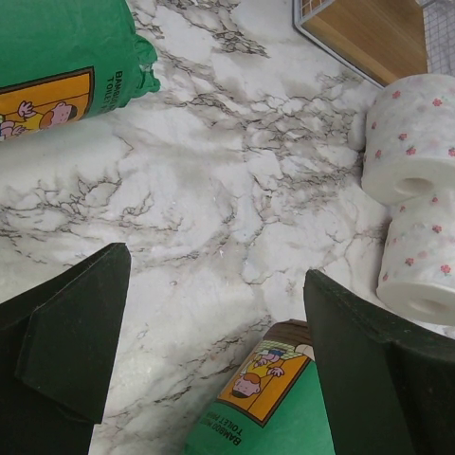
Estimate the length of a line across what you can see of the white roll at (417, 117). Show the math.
True size ≈ 13.4 cm
Opposite edges: (417, 75), (417, 195)
Apparent size = 195 − 75 = 120 px
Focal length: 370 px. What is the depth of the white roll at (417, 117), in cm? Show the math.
Depth = focal length × true size / apparent size = 370 × 13.4 / 120 = 41.3 cm
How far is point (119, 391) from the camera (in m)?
0.248
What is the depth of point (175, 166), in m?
0.296
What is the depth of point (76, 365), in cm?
9.3
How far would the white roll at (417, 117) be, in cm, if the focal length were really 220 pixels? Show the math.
Depth = focal length × true size / apparent size = 220 × 13.4 / 120 = 24.6 cm
